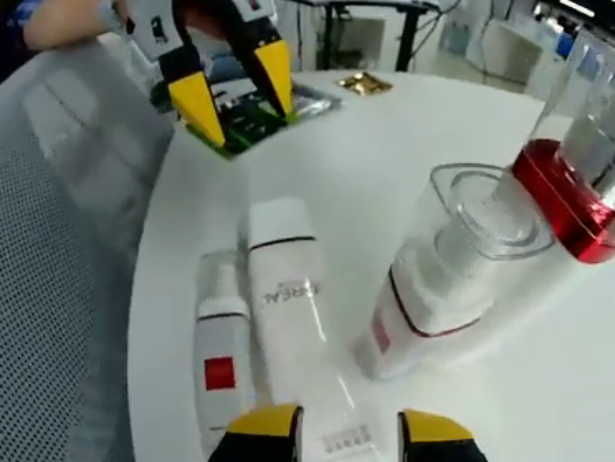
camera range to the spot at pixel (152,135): 307 millimeters.
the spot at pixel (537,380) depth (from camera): 126 millimeters.
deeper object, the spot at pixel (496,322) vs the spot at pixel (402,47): The spot at pixel (402,47).
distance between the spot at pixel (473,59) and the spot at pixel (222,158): 3603 millimeters.
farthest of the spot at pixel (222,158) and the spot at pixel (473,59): The spot at pixel (473,59).
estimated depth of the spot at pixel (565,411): 107 millimeters.
